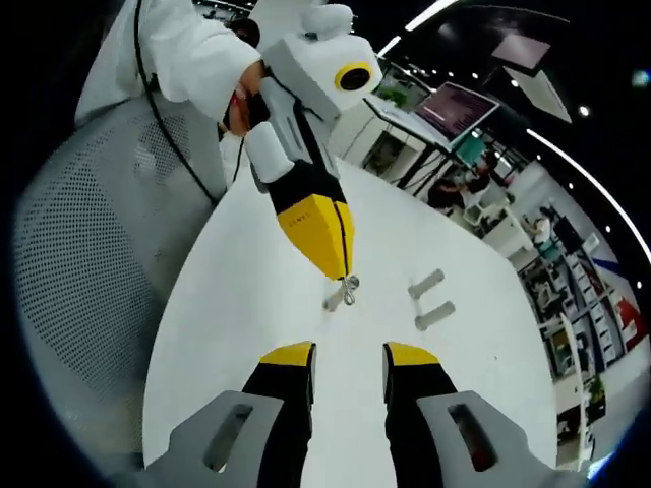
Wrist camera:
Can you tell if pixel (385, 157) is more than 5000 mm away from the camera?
Nope.
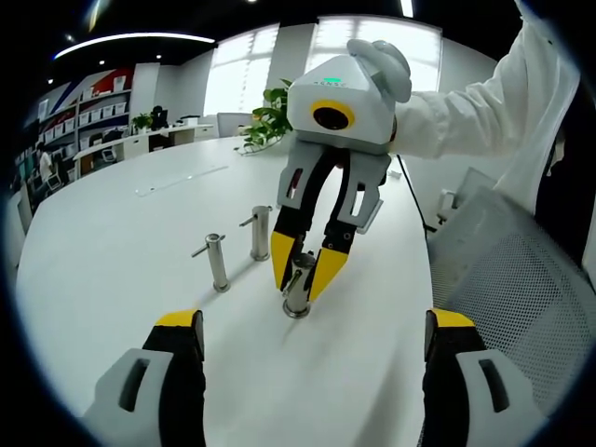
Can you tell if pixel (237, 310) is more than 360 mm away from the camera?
Nope.
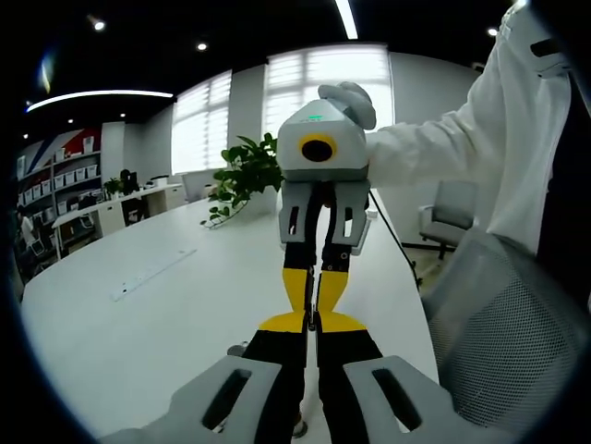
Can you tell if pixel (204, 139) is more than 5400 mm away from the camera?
Nope.
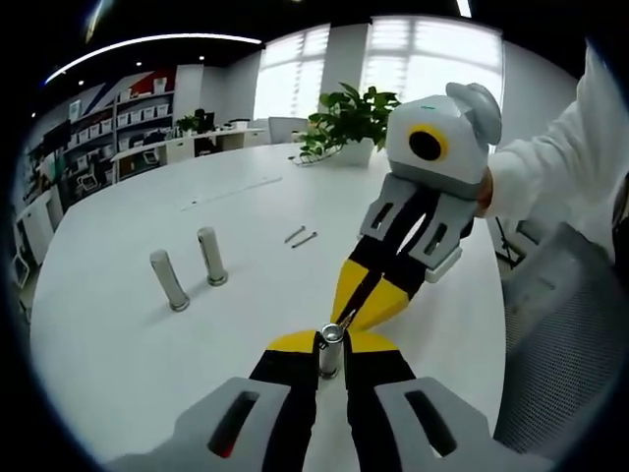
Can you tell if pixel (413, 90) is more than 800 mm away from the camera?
Yep.
